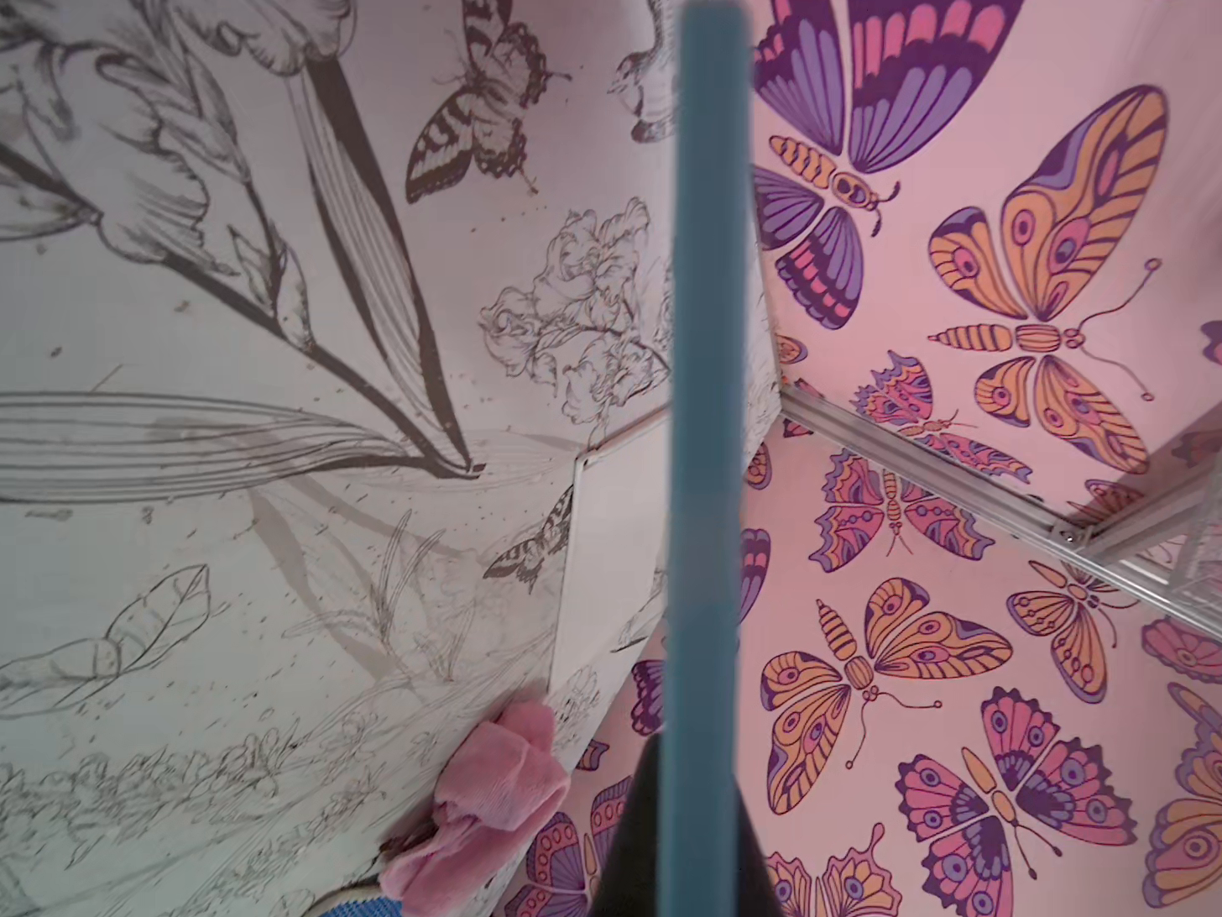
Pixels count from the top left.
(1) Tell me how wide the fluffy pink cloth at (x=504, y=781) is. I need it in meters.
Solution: roughly 0.082 m
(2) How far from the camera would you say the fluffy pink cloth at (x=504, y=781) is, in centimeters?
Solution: roughly 41.3 cm
